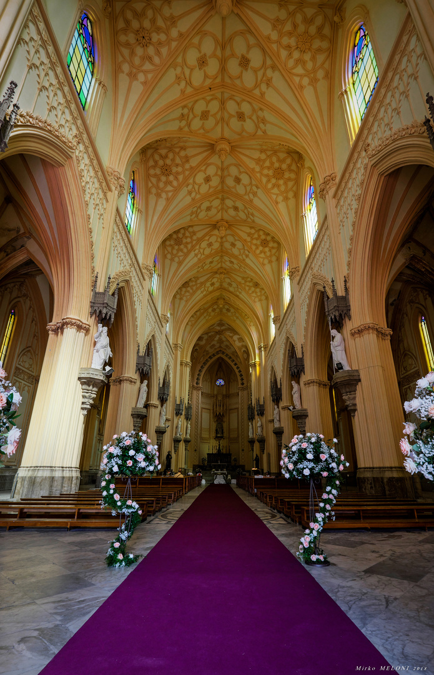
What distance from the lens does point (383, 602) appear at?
3.26 m

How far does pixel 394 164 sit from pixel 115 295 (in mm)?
9658

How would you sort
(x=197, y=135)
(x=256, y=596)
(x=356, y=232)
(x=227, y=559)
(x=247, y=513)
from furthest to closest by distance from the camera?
1. (x=197, y=135)
2. (x=356, y=232)
3. (x=247, y=513)
4. (x=227, y=559)
5. (x=256, y=596)

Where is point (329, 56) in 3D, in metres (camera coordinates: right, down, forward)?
(4.27, -10.67, 14.07)

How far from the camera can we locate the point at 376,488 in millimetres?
9633

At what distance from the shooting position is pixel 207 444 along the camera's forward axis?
137 ft

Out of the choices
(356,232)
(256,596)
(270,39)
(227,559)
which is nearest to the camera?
(256,596)

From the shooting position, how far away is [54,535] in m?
6.26

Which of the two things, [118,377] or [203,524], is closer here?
[203,524]

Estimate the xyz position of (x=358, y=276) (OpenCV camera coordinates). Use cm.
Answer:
(444, -192, 1164)

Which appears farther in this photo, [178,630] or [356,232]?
[356,232]

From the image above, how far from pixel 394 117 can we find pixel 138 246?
12.5 metres

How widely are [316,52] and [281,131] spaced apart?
9.93ft

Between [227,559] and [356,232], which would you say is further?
[356,232]

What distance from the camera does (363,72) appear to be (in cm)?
1202

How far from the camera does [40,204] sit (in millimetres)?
11039

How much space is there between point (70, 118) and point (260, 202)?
1266 cm

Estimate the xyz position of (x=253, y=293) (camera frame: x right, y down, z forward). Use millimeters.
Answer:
(2908, -3534, 29703)

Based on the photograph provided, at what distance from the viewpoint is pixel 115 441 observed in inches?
215

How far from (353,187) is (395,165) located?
2.47 meters

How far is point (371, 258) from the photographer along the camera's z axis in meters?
11.5

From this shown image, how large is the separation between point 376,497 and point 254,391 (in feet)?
74.5

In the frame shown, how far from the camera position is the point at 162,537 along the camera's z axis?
20.5 feet
